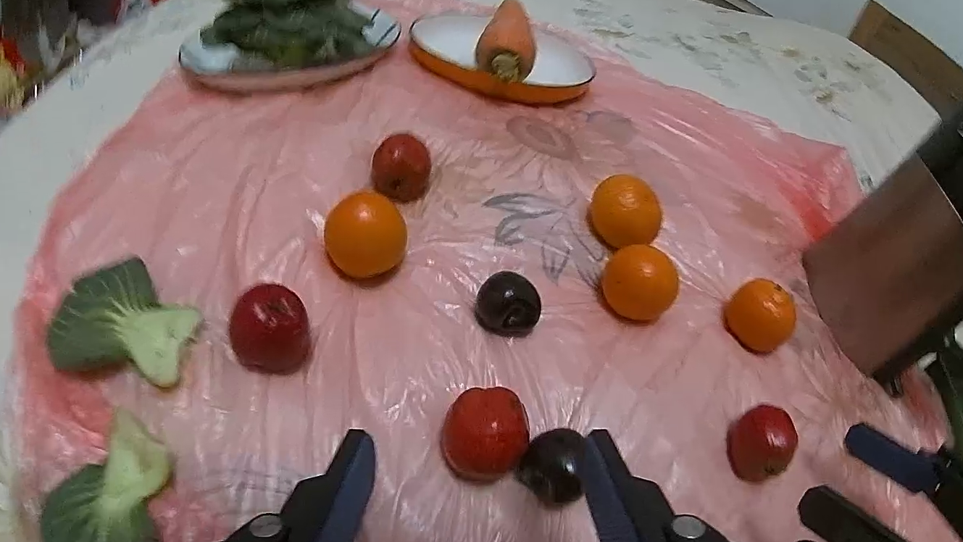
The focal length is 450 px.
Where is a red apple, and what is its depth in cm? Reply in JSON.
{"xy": [485, 433], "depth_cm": 14.6}
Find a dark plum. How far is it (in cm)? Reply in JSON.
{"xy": [551, 465], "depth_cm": 15.3}
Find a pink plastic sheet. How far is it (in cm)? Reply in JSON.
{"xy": [240, 183], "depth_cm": 19.9}
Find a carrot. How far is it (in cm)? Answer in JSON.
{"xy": [507, 38], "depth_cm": 29.0}
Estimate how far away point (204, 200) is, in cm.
18.8
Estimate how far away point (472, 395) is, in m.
0.152
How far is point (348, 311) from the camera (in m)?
0.184
